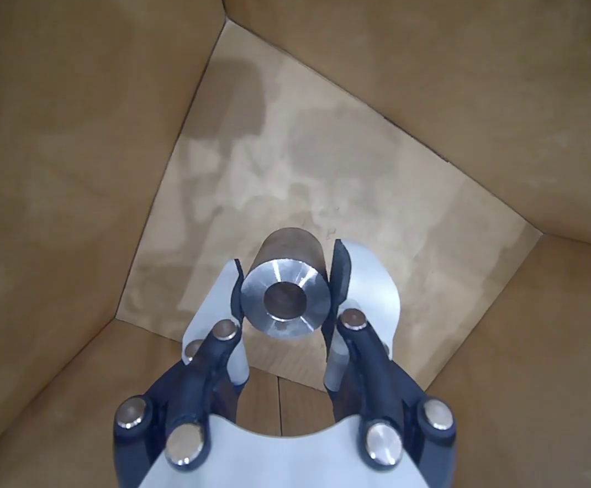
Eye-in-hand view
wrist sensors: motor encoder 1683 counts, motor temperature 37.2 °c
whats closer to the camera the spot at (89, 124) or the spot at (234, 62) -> The spot at (89, 124).
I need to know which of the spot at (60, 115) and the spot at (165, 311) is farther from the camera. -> The spot at (165, 311).
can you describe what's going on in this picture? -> a two-fingered gripper with dark links and pale fingertips is reaching down into a brown, wood-like box. between its fingers there's a shiny metal part, and the rest of the box looks empty apart from some darker patches on the bottom.
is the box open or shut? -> it's open, since you can see right down to the bottom.
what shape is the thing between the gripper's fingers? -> it's a cylinder with a round hole in the end.
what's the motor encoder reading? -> 1683 counts
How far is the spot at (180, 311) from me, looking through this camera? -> 21.2 cm.
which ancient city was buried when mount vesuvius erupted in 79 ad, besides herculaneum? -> pompeii
